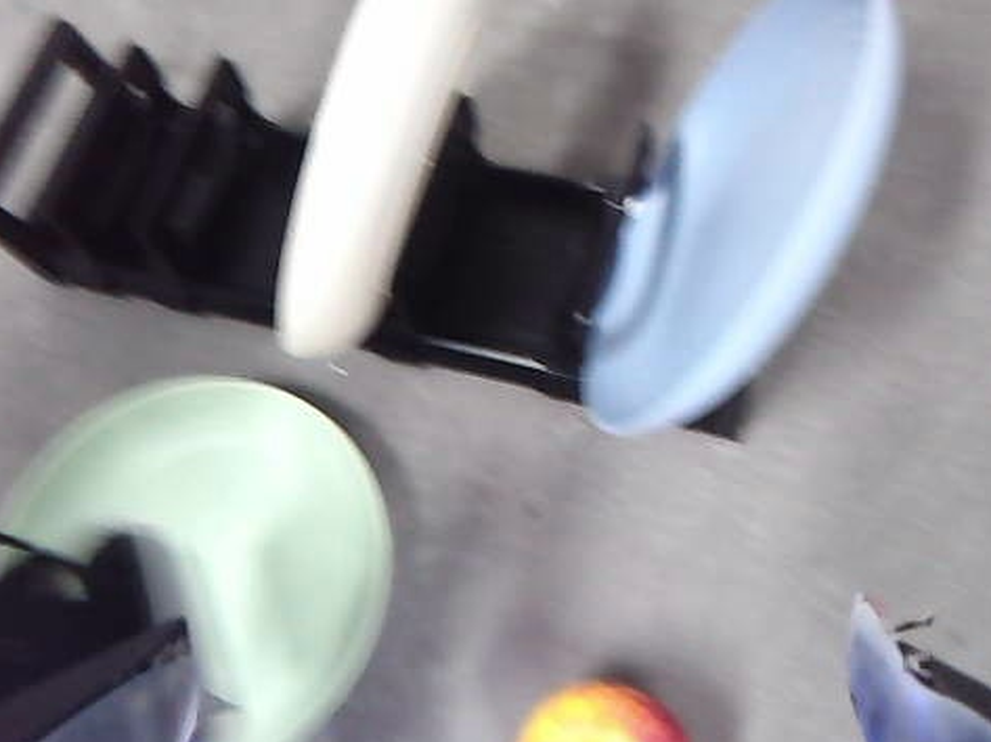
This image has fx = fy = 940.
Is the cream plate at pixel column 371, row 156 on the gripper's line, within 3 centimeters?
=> no
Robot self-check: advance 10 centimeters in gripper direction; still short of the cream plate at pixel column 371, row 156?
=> yes
